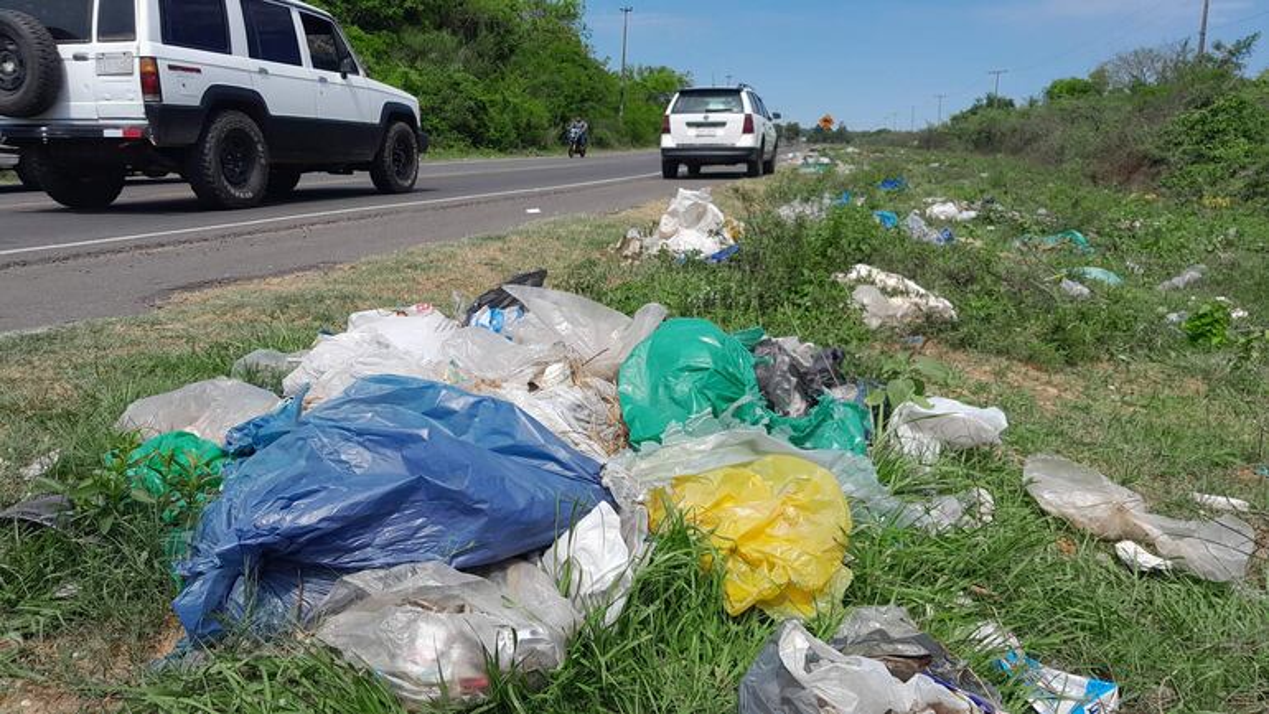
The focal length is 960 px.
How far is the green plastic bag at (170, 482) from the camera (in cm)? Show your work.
Endpoints: (155, 505), (221, 447)
True span ≈ 22.8 cm
Span in pixels = √((221 - 155)² + (505 - 447)²) = 88 px
Distance = focal length × true span / span in pixels = 960 × 22.8 / 88 = 248.7 cm
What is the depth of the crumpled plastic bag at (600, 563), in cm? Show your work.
Endpoints: (559, 589), (646, 513)
True span ≈ 26.7 cm
Span in pixels = √((646 - 559)² + (589 - 513)²) = 116 px
Distance = focal length × true span / span in pixels = 960 × 26.7 / 116 = 221.0 cm
